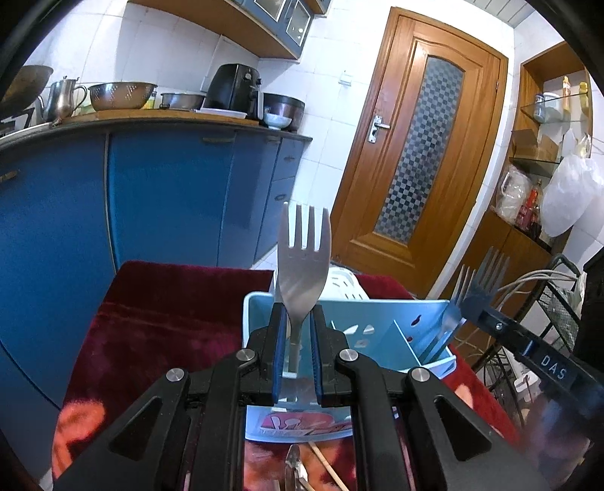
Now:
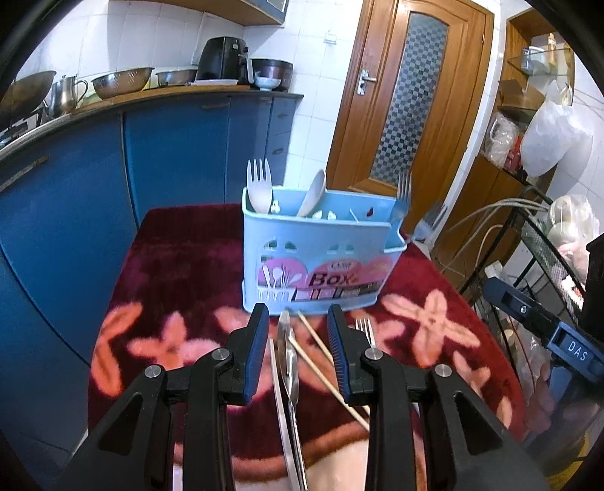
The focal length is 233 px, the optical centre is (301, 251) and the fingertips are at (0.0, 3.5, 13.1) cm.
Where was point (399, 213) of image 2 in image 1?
[450, 321]
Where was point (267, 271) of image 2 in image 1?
[277, 422]
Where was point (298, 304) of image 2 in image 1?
[312, 436]
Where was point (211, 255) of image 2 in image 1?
[195, 348]
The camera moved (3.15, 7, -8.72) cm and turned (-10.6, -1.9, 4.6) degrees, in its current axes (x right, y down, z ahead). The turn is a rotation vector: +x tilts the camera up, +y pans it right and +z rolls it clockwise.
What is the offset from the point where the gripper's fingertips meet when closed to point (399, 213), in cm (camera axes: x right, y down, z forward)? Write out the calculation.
Same point in image 1: (450, 321)
Lens distortion: too large to triangulate
Depth: about 27.3 cm
Right of the camera: about 12.4 cm
Down from the camera: about -4.8 cm
From the fingertips = (right, down, depth) - fingertips = (12.4, -4.8, 27.3) - (0.0, 3.5, 13.1) = (12.4, -8.3, 14.2) cm
Would the fingertips close on that exact spot? no
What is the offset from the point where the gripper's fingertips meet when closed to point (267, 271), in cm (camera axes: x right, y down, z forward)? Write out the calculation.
Same point in image 1: (277, 422)
Lens distortion: too large to triangulate
Depth: about 23.5 cm
Right of the camera = (x - centre x) * depth / focal length = (267 - 301) * 23.5 / 233 = -3.4 cm
Down from the camera = (y - centre y) * depth / focal length = (271 - 251) * 23.5 / 233 = 2.0 cm
From the fingertips = (right, down, depth) - fingertips = (-3.4, 2.0, 23.5) - (0.0, 3.5, 13.1) = (-3.4, -1.5, 10.4) cm
Would the fingertips close on that exact spot? no
